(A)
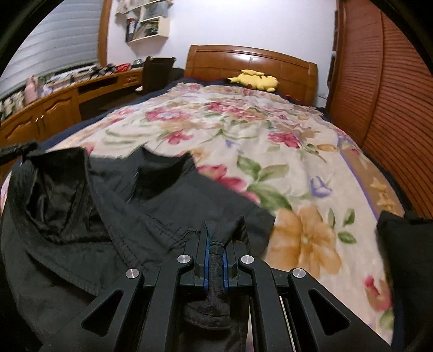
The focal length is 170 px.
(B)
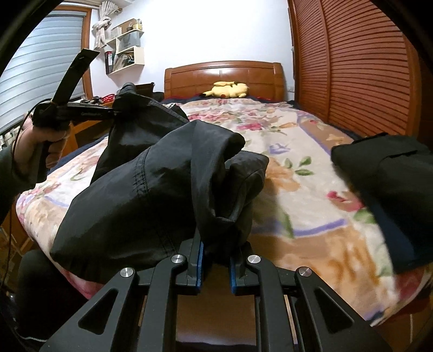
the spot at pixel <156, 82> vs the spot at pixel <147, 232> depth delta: 1.6 m
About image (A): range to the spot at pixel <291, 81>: 1.3 m
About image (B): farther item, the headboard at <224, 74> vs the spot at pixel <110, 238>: the headboard at <224, 74>
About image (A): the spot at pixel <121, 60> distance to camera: 1.4 m
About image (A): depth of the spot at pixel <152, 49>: 1.5 m
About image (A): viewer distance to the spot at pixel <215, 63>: 1.4 m
